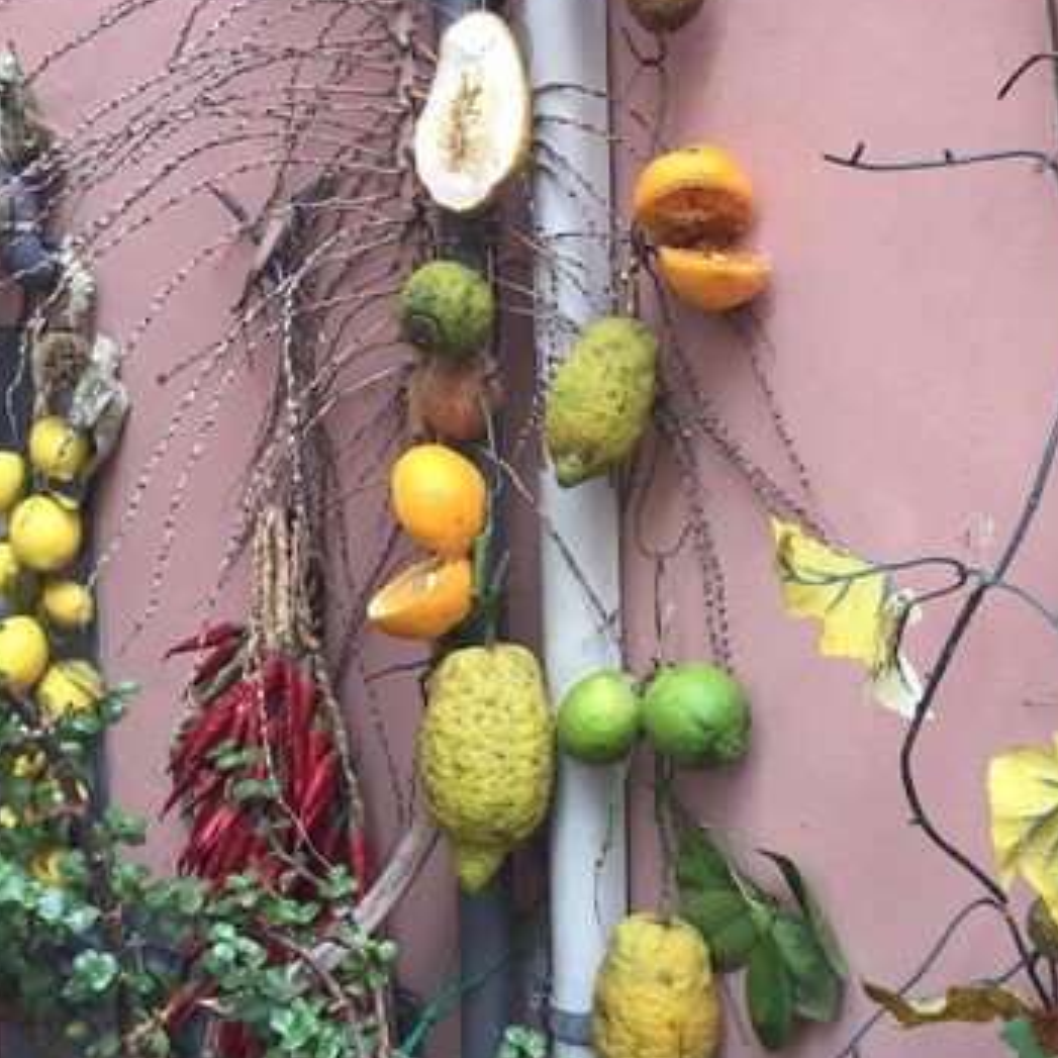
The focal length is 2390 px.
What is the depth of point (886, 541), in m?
1.505
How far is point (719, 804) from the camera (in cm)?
160.8
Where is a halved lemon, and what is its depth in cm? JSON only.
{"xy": [474, 116], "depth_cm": 157.2}
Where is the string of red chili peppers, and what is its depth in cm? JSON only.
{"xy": [265, 762], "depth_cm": 163.4}
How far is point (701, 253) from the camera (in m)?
1.521
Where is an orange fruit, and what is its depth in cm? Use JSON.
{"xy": [692, 198], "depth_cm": 151.2}
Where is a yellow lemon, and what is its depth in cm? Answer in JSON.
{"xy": [656, 1007], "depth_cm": 155.2}
